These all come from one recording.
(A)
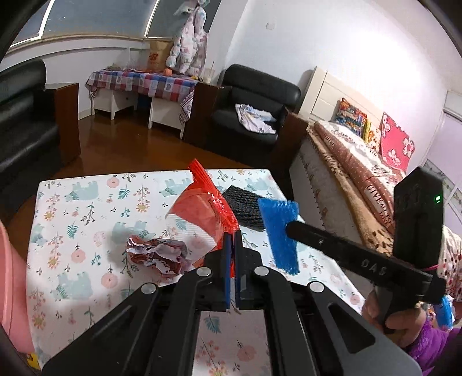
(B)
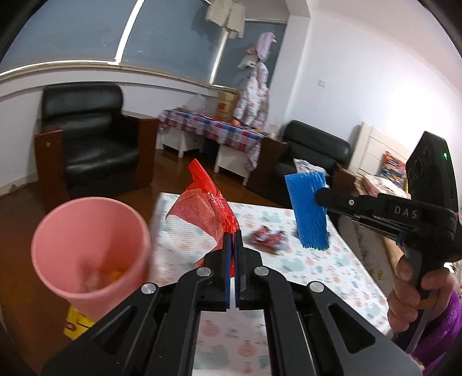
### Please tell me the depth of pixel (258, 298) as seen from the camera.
66 millimeters

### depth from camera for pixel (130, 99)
1439 millimeters

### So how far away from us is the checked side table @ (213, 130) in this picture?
1719 millimeters

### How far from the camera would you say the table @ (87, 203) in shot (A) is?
214 millimeters

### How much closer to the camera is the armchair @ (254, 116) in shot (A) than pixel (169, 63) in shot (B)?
241 millimeters

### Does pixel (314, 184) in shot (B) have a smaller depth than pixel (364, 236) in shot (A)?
yes

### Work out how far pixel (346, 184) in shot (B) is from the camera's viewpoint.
1257 millimeters

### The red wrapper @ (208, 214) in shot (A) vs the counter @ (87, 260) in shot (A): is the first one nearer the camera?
yes

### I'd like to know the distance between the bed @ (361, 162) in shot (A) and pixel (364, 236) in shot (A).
414 millimeters

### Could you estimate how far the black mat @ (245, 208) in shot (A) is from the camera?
314 millimeters

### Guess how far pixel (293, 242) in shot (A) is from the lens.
171 millimeters

